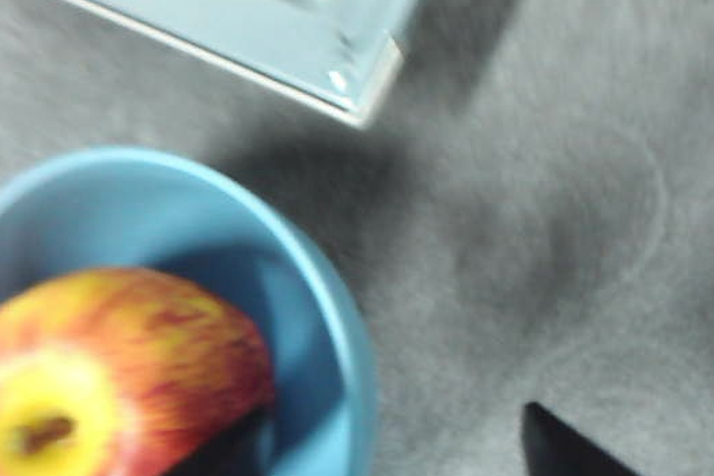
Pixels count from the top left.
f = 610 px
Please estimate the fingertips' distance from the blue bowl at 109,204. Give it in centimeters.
9.9 cm

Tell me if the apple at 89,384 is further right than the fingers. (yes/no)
no

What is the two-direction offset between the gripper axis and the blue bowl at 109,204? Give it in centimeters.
7.6 cm to the left, 3.1 cm up

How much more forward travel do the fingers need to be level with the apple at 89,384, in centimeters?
0.8 cm

